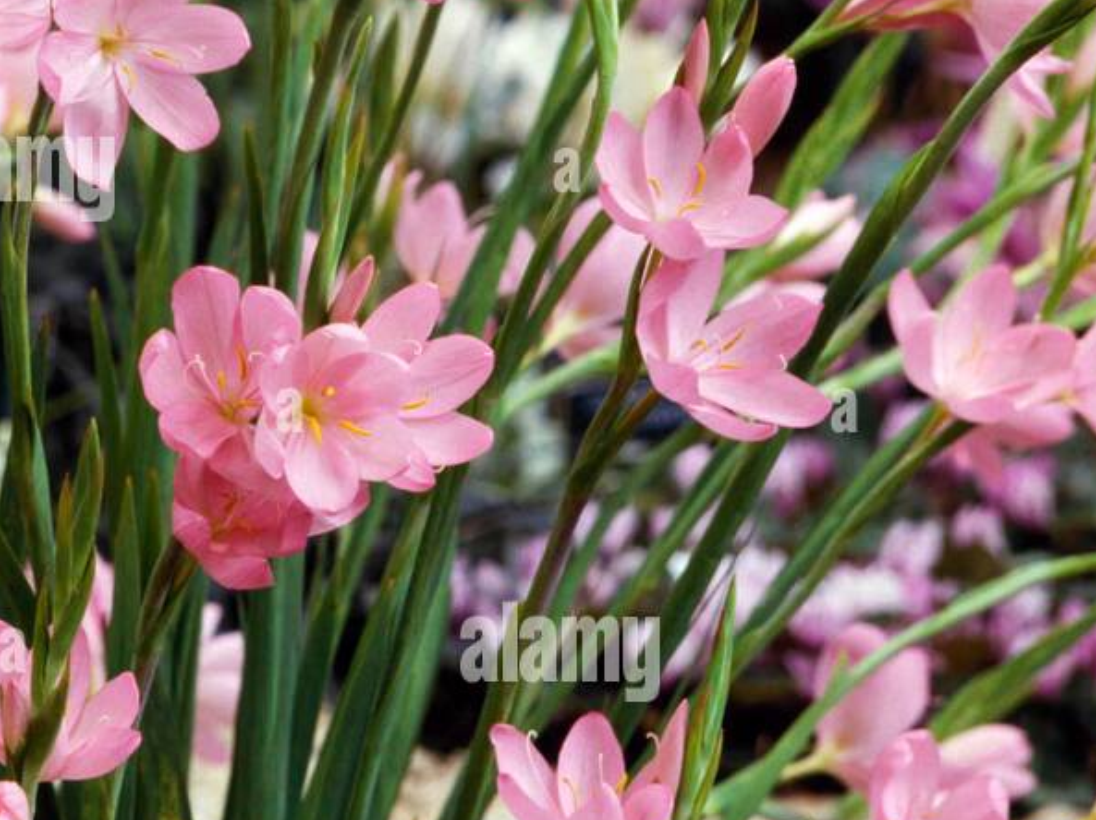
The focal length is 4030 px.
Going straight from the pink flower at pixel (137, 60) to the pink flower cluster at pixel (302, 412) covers 99 mm.
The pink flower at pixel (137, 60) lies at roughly 966 mm from the camera.
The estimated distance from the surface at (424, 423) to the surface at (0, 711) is 120 mm.
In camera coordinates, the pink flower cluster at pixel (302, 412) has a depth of 928 mm.
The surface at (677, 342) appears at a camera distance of 944 mm.
